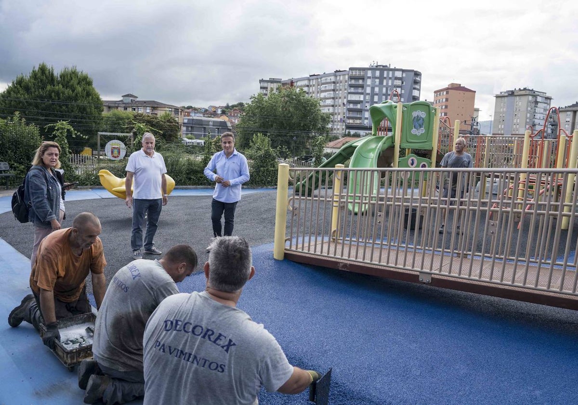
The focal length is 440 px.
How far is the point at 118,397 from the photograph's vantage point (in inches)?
113

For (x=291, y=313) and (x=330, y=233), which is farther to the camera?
(x=330, y=233)

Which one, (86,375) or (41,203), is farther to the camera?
(41,203)

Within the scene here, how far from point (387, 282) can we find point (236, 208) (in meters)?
6.72

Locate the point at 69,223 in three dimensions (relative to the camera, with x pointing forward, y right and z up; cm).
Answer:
(903, -447, -44)

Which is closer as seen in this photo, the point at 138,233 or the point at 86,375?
the point at 86,375

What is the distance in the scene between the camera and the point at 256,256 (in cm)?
652

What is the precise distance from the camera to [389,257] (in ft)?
17.7

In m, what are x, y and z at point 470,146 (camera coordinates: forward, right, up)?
(13.95, 5.73, 1.75)

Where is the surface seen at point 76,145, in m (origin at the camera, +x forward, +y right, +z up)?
(38.03, -18.26, 4.86)

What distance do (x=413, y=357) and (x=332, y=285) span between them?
6.15ft

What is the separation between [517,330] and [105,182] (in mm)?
9338

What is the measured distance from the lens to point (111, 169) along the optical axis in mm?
17531

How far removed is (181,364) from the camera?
5.92 ft

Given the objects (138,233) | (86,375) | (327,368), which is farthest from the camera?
(138,233)

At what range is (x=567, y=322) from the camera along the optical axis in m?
4.37

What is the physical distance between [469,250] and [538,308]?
2238 mm

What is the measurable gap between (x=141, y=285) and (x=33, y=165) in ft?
9.88

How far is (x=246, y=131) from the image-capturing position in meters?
54.6

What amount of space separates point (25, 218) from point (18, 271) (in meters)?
1.28

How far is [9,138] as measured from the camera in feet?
49.8

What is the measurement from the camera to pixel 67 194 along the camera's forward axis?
14.4 meters

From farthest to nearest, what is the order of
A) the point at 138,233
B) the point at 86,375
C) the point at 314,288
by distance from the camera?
the point at 138,233, the point at 314,288, the point at 86,375
